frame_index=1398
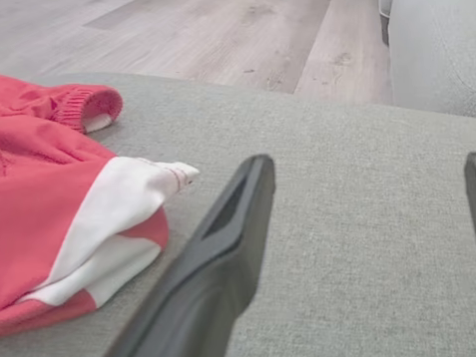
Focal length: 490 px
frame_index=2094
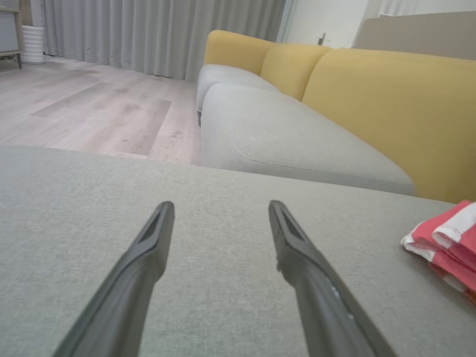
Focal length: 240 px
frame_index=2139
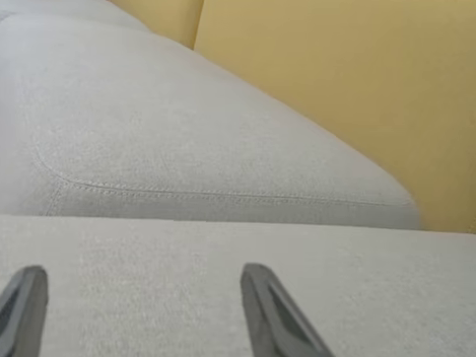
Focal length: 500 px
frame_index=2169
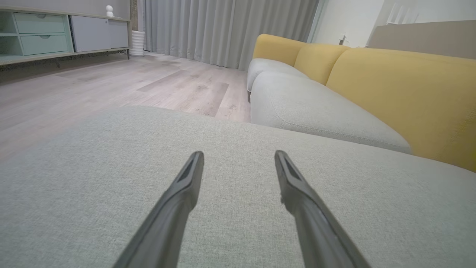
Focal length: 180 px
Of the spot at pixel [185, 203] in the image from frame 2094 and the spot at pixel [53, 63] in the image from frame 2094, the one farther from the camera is the spot at pixel [53, 63] in the image from frame 2094.
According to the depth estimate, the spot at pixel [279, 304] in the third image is 0.09 m from the camera.
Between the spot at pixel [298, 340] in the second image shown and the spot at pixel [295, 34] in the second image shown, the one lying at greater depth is the spot at pixel [295, 34] in the second image shown.
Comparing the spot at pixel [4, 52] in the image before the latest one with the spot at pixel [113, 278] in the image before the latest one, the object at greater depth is the spot at pixel [4, 52] in the image before the latest one.
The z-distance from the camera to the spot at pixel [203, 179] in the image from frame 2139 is 0.58 m.
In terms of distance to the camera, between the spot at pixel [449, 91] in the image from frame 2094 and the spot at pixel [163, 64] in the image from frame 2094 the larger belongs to the spot at pixel [163, 64] in the image from frame 2094.
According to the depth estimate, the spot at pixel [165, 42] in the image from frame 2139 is 1.36 m from the camera.
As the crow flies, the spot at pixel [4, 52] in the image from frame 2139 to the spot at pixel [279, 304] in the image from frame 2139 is 1.08 m.
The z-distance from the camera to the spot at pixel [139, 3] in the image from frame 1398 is 1.97 m.
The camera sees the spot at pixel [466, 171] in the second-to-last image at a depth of 0.77 m.
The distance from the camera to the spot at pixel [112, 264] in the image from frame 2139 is 0.29 m.
